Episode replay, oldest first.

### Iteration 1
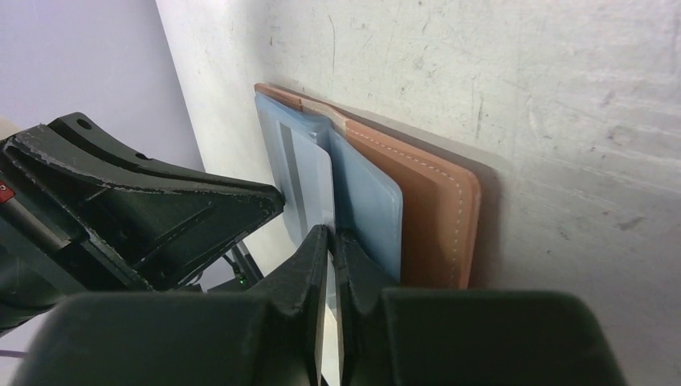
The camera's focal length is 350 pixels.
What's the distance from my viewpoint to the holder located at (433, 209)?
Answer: 9.7cm

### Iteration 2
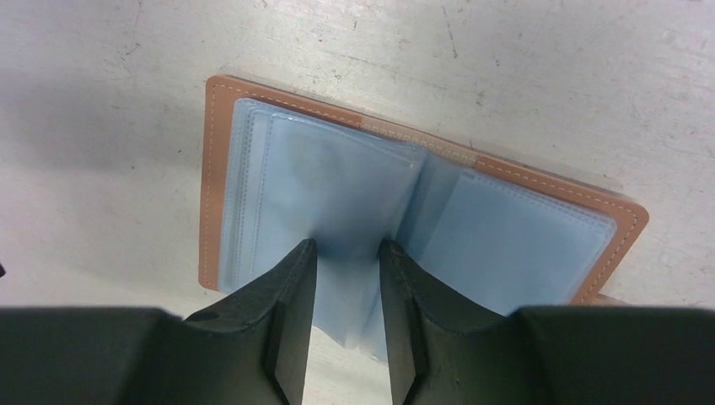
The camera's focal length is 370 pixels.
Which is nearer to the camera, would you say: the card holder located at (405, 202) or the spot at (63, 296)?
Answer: the card holder located at (405, 202)
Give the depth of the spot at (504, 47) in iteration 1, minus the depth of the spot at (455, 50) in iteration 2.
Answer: -4.7cm
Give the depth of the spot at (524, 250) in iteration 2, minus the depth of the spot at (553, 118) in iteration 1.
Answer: 6.7cm

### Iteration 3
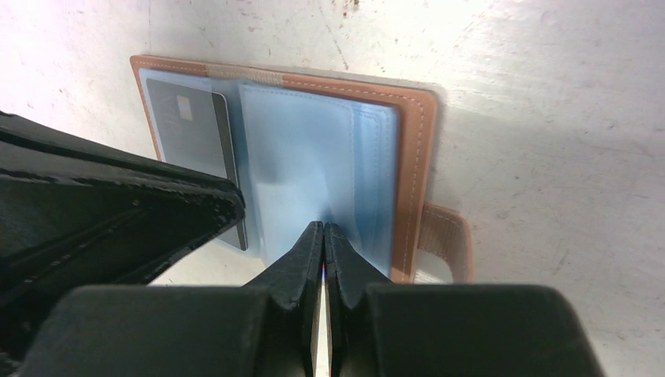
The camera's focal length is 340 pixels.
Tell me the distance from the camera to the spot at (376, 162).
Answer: 12.3cm
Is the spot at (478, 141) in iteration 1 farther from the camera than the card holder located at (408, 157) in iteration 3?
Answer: no

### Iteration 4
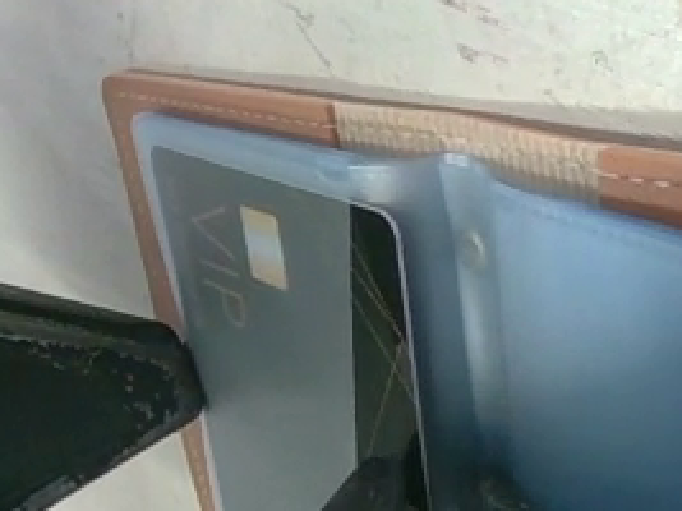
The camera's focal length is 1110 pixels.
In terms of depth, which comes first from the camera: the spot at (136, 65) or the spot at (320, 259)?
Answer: the spot at (320, 259)
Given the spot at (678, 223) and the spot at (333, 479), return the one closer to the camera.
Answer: the spot at (678, 223)

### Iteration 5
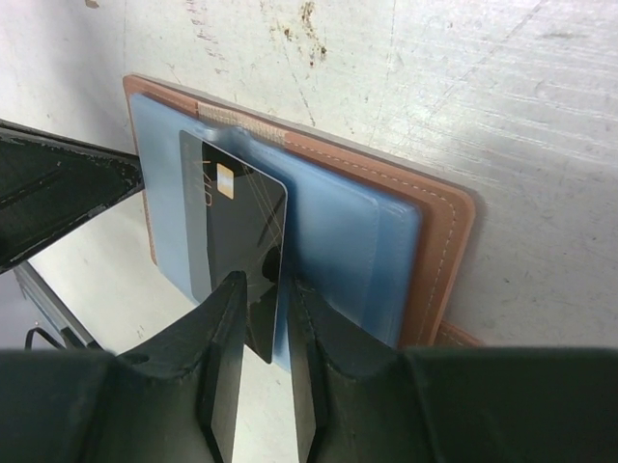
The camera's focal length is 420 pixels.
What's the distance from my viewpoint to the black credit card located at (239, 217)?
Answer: 15.1cm
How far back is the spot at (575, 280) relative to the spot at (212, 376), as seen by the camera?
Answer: 2.1cm
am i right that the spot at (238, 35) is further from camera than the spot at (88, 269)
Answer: no
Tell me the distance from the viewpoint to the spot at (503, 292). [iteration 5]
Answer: 10.7cm
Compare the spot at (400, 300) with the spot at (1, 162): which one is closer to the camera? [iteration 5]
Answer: the spot at (400, 300)
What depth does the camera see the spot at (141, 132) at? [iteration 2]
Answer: 15.5cm
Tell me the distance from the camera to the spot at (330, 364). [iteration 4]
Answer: 15.5cm
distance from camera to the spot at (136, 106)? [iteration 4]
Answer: 18.2cm
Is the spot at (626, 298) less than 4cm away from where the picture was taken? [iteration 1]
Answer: no
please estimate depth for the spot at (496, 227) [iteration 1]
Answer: 8.8cm
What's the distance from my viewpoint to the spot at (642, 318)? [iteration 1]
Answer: 6.4cm
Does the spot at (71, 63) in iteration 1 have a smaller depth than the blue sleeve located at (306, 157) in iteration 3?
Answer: no
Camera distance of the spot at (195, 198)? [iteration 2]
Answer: 16.5cm
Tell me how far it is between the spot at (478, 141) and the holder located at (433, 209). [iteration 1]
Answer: 2.3cm
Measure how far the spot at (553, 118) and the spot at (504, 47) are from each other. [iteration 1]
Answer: 1.8cm
